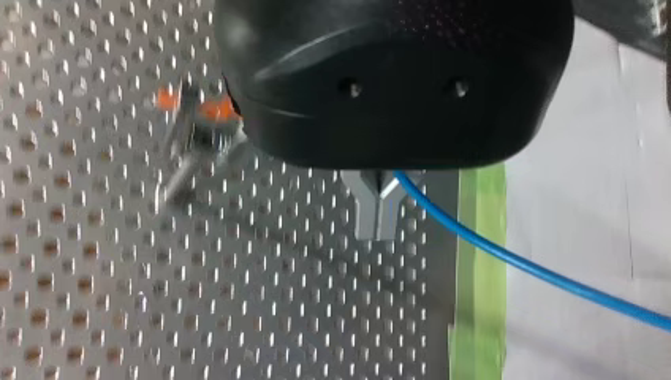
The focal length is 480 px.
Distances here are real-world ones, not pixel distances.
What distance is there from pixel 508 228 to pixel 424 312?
114mm

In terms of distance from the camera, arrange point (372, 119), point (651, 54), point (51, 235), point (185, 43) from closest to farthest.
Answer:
point (372, 119) < point (51, 235) < point (185, 43) < point (651, 54)

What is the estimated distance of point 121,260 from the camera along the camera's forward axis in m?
0.284

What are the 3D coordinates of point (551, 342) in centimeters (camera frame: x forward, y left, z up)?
(42.0, -18.3, -12.0)

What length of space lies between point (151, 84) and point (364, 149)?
262 millimetres

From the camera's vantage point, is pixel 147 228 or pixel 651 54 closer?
pixel 147 228

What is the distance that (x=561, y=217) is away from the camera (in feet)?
1.486

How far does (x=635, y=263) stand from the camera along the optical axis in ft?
1.611

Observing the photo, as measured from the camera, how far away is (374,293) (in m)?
0.353

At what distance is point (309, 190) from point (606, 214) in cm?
32.2

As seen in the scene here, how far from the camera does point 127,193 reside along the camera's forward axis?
292 millimetres

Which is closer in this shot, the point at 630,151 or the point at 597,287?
the point at 597,287

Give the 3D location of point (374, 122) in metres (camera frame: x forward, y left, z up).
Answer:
(0.084, -0.006, 0.014)

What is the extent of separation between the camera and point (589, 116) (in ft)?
1.630

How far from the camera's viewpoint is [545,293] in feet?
1.400

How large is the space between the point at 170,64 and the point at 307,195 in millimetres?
126

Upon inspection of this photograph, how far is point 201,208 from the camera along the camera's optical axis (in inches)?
12.17

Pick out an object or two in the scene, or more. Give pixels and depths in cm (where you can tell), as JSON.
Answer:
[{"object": "counter", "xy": [95, 277], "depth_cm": 27.7}, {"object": "orange-tabbed fork clip", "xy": [197, 125]}, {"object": "green tape", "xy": [478, 262], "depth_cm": 39.8}]
